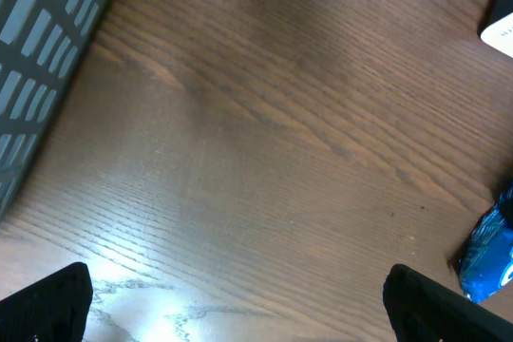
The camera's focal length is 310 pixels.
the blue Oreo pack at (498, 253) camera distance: 33.0 centimetres
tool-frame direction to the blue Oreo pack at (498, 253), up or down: Down
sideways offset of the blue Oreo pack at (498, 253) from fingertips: Right 28.5 centimetres
